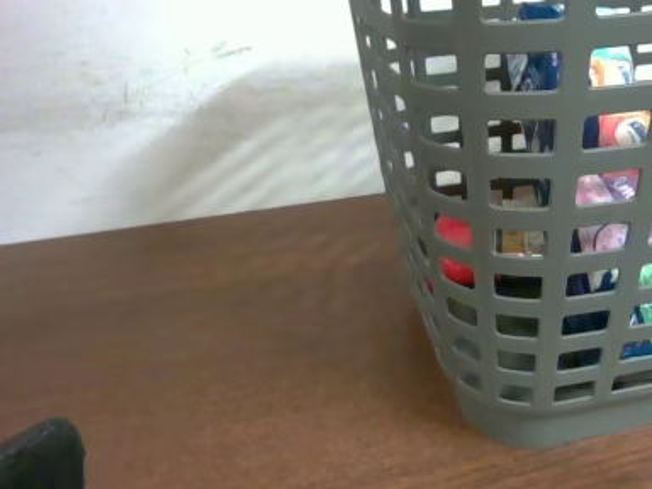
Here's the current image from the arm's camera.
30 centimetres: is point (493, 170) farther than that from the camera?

nope

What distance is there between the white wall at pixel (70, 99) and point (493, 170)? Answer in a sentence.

The straight-line distance between the white wall at pixel (70, 99) and point (493, 170) is 49.9 centimetres.

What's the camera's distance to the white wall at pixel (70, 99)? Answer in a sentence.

In camera coordinates, the white wall at pixel (70, 99) has a depth of 57.4 centimetres.

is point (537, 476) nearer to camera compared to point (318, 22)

yep

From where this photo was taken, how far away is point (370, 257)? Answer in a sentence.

The range from the camera to point (370, 257) is 50.6 centimetres.

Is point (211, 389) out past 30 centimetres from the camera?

yep

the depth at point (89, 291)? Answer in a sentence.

Relative to the camera, point (89, 291) sits at a depth of 52.3 centimetres.

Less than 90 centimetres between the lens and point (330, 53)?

yep

